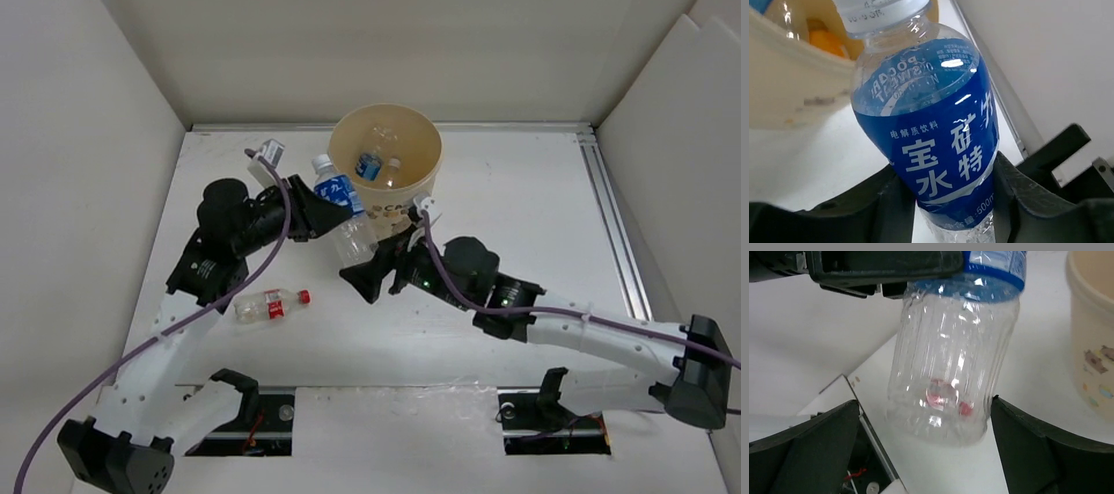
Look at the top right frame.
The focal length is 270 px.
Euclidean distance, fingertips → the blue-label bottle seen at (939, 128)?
6.3 cm away.
